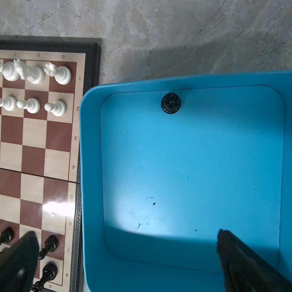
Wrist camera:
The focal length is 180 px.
TCP lateral offset to the blue tray at (x=85, y=146) (millimeters; positive means right)	-35
remaining stroke from the fingertips to the blue tray at (x=85, y=146) (millimeters)	80
